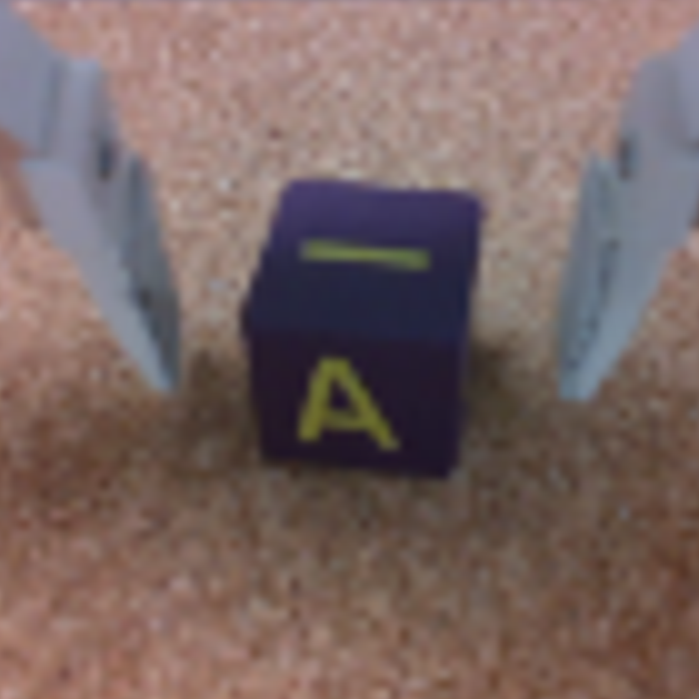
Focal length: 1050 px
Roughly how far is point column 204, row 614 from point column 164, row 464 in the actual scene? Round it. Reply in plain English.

A straight line from point column 204, row 614 to point column 164, row 464 would be 0.03 m long.

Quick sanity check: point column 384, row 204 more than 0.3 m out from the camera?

No

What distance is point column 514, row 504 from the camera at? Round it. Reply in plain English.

The distance between the camera and point column 514, row 504 comes out to 0.17 m.

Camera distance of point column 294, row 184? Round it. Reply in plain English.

The distance between the camera and point column 294, row 184 comes out to 0.18 m.

